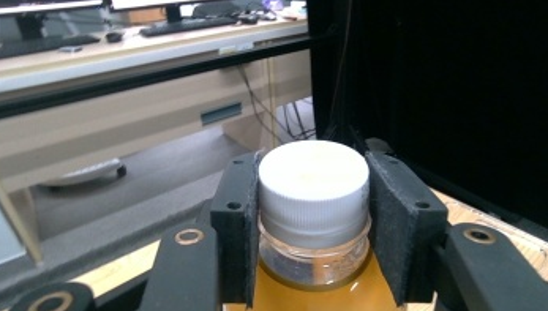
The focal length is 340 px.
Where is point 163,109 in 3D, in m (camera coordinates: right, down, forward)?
(-0.474, -0.196, 1.477)

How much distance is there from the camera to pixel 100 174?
1835 millimetres

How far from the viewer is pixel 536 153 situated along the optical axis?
116.5 cm

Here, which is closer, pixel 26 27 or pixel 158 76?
pixel 158 76

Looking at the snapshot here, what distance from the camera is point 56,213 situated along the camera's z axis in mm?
1644

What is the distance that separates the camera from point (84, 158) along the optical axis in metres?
1.360

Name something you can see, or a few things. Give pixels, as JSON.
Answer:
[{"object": "white cap", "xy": [313, 180]}]

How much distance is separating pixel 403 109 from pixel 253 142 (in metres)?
0.869

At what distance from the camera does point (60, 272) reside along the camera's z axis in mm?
1308

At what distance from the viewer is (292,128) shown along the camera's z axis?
6.648ft

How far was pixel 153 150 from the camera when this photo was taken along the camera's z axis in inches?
85.44

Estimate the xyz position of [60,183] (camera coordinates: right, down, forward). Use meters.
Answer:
(-1.087, 0.145, 1.745)

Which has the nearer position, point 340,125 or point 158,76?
point 158,76

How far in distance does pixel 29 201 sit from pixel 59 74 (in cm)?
81.7

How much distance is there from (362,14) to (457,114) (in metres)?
0.565

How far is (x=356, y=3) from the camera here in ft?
4.537

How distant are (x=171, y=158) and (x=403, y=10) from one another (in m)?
1.468

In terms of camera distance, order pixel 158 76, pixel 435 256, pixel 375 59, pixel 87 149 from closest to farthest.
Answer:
pixel 435 256
pixel 158 76
pixel 87 149
pixel 375 59
